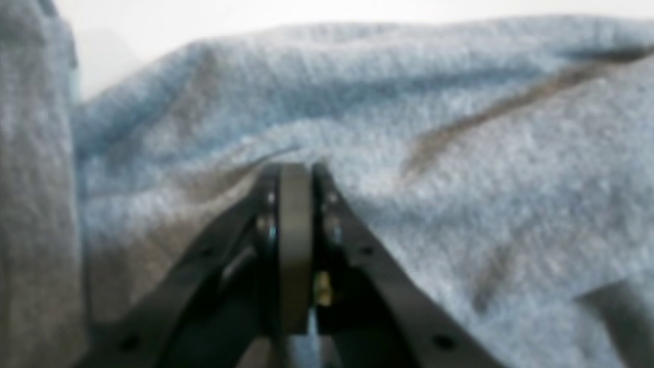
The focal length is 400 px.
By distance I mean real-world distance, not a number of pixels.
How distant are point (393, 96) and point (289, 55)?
0.036m

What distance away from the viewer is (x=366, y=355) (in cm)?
7.8

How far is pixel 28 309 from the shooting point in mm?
100

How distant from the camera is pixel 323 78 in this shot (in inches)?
5.00

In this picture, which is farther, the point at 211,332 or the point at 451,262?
the point at 451,262

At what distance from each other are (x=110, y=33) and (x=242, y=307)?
3.80 inches

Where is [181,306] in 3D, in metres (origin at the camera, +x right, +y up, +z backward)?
(-0.025, -0.021, -0.065)

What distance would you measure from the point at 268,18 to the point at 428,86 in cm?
5.6

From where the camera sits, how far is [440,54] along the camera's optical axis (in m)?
0.133

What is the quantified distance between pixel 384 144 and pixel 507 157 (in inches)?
1.48

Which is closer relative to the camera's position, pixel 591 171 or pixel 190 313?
pixel 190 313

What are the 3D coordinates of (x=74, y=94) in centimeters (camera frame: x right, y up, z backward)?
(-7.7, 2.7, -11.7)

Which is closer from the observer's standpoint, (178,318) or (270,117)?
(178,318)

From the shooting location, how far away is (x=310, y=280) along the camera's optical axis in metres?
0.098

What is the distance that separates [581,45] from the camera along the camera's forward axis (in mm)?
145

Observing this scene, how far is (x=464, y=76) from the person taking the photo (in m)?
0.138

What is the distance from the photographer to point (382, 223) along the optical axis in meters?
0.119

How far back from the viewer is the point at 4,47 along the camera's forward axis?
108 millimetres

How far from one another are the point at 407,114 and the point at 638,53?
84 millimetres

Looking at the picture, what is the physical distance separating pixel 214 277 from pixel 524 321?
0.099 metres

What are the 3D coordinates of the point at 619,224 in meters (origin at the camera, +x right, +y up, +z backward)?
(0.091, -0.013, -0.132)
